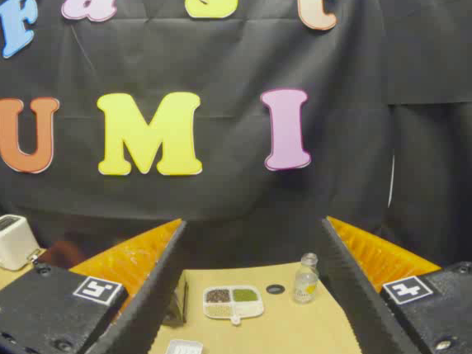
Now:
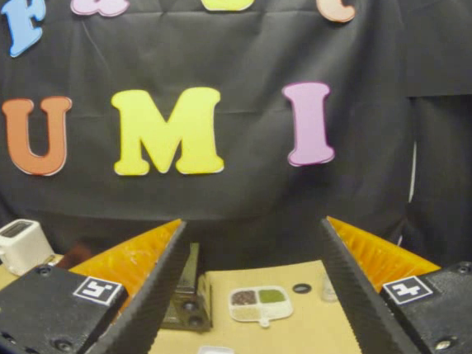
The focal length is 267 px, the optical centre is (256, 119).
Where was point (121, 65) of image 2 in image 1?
[107, 69]
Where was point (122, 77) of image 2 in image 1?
[108, 80]
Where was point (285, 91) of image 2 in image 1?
[264, 97]
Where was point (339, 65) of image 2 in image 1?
[319, 72]
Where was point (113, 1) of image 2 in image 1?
[101, 6]
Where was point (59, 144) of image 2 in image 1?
[46, 143]
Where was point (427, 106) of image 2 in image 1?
[406, 113]
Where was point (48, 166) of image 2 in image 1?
[35, 164]
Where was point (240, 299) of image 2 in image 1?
[214, 297]
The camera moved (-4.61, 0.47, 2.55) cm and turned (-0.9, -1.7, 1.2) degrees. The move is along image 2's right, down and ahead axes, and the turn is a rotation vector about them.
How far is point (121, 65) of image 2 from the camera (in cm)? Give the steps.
Match in image 1: (107, 69)
Lens distortion: too large to triangulate
Depth by eye ≈ 78.6 cm
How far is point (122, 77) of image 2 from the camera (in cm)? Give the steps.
Match in image 1: (108, 80)
Lens distortion: too large to triangulate
Depth by eye ≈ 78.8 cm
